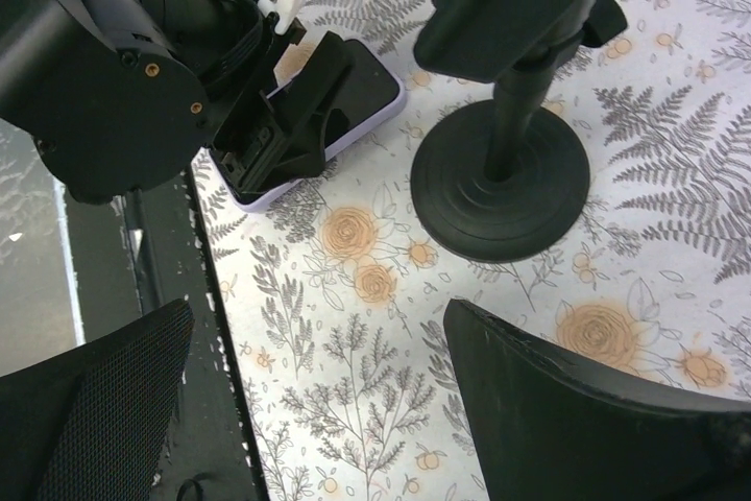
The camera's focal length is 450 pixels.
Prompt: how far forward must the claw go to be level with the lilac-cased phone
A: 20.6 cm B: 37.3 cm C: 11.3 cm D: 6.3 cm
Response: A: 20.6 cm

Prompt: On which side, left or right, of the fingers is the lilac-cased phone?
A: right B: left
Response: A: right

Prompt: Distance the end effector must still advance to draw level with the phone stand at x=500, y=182?
A: 5.0 cm B: 13.9 cm C: 3.0 cm D: 8.4 cm
Response: B: 13.9 cm

Prompt: lateral offset of the phone stand from the end effector's fingertips.
A: 11.5 cm left B: 11.5 cm right
Response: B: 11.5 cm right

